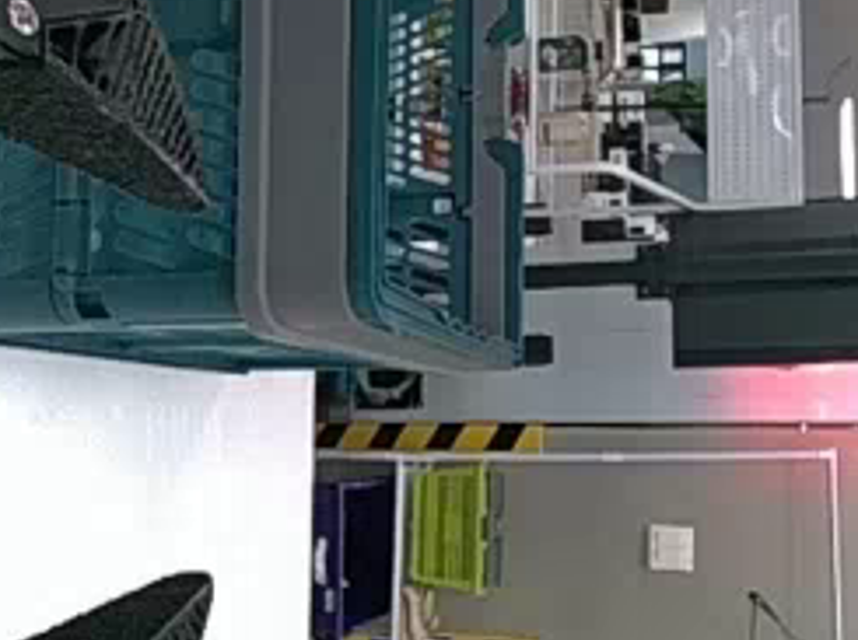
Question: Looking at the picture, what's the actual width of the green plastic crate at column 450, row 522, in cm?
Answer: About 20.6 centimeters.

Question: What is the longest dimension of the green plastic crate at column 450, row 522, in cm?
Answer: About 29.7 centimeters.

